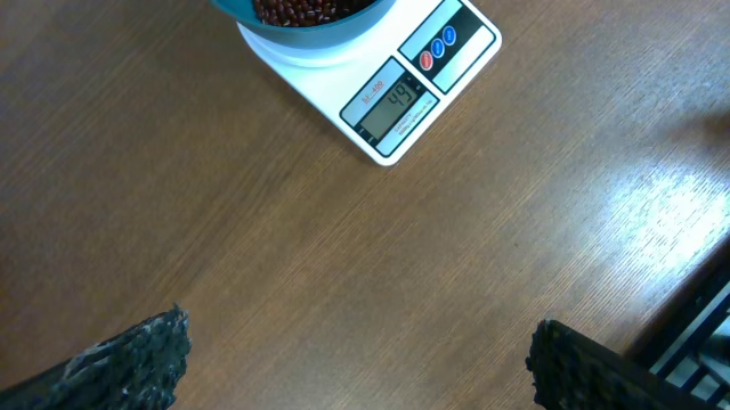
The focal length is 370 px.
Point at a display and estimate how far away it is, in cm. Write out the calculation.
Location: (399, 98)
Opposite edges: (369, 131), (410, 87)
Apparent size = √((410 − 369)² + (131 − 87)²) = 60 px
Physical size ≈ 5.1 cm
Depth = focal length × physical size / apparent size = 370 × 5.1 / 60 = 31.4 cm
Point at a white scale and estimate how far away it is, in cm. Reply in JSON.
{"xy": [381, 81], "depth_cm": 30.9}
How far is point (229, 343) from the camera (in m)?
0.321
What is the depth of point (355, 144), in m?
0.327
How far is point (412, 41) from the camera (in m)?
0.309
